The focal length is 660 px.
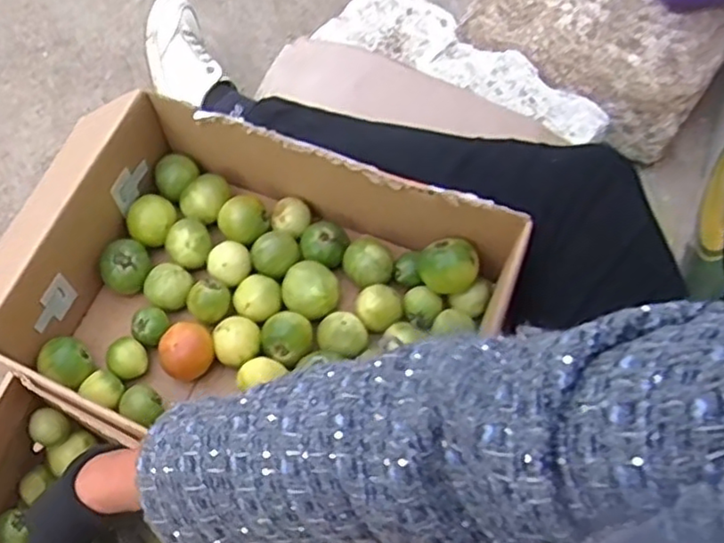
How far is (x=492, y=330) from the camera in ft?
1.651

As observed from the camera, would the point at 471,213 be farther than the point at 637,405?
Yes

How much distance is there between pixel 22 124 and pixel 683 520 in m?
0.804

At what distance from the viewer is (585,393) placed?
0.925 ft

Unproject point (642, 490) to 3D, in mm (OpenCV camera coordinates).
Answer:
(102, 82, 262)

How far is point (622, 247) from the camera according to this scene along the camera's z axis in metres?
0.545

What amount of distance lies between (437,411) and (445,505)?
0.168 ft

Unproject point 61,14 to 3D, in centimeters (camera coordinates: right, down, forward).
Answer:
(-40.6, -34.8, 86.3)

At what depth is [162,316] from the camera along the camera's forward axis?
1.840ft

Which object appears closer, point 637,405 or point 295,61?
point 637,405

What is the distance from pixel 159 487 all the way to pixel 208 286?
0.799 ft

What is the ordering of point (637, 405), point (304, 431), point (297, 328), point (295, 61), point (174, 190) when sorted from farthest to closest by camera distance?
point (295, 61), point (174, 190), point (297, 328), point (304, 431), point (637, 405)

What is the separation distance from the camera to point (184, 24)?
0.730 meters

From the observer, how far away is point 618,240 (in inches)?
21.51

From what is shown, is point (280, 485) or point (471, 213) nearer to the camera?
point (280, 485)

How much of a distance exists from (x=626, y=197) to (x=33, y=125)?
0.659 metres

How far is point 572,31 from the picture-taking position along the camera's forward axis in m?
0.784

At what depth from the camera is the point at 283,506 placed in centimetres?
33.7

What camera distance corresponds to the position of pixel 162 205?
0.598 metres

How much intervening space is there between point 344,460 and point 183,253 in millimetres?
324

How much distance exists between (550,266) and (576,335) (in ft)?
0.864

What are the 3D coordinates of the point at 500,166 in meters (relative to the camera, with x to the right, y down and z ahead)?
(0.111, -0.085, 0.577)

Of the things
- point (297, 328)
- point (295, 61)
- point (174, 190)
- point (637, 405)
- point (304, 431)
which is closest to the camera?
point (637, 405)
